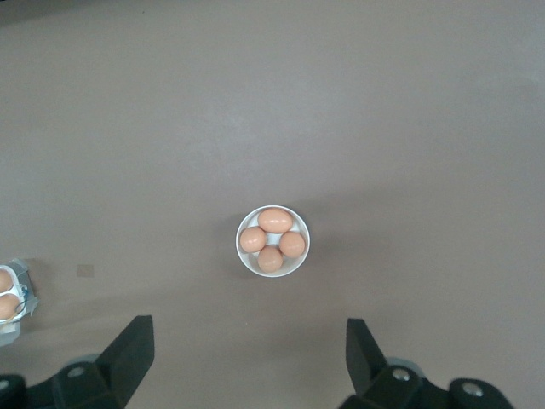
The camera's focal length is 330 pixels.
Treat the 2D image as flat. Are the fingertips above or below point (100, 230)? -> Below.
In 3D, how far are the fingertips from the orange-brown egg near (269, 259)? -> Around 37.1 centimeters.
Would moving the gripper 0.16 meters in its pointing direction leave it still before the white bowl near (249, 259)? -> Yes.
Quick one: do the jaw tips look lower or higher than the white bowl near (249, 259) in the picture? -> Lower.
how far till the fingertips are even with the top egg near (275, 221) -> Around 37.2 centimeters.
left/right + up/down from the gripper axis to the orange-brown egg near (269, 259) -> 0.6 centimeters right / 7.0 centimeters down.
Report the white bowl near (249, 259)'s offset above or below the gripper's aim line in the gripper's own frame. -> 7.3 centimeters down.
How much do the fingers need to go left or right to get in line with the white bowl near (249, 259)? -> 2.8 centimeters left.
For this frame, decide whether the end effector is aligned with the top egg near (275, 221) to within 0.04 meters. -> Yes.
